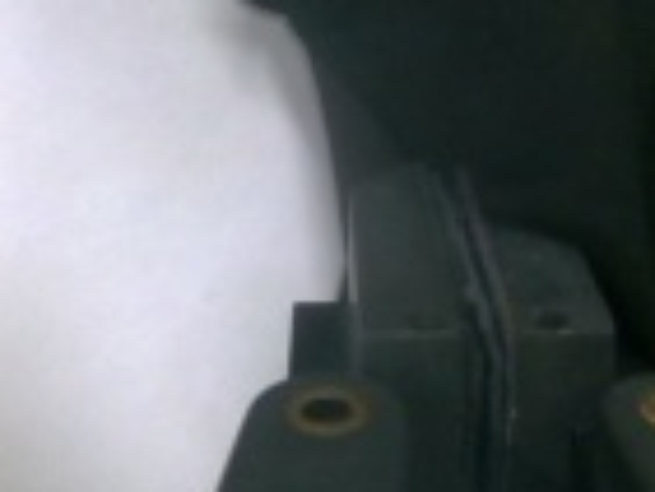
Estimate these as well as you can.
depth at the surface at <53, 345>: 5.6 inches.
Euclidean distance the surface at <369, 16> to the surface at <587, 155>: 1.6 inches.
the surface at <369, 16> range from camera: 5.3 inches.
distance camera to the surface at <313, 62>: 5.9 inches.
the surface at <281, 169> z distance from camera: 5.9 inches.
